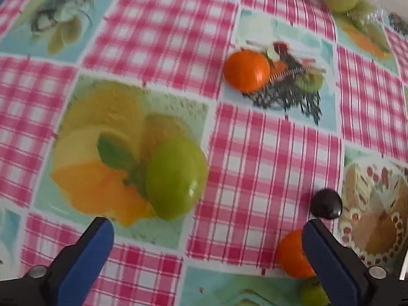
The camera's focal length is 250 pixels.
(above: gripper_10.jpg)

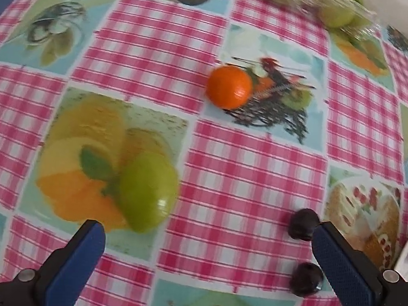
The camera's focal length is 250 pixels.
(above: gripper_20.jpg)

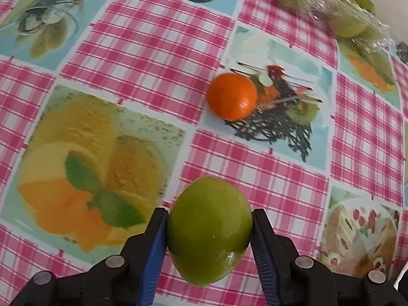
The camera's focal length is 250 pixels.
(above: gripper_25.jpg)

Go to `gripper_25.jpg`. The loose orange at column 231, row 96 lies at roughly 17cm from the camera.
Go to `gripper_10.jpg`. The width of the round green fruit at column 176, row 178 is 4cm.
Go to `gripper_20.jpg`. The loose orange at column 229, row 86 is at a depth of 19cm.
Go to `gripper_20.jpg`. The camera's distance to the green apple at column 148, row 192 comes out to 15cm.
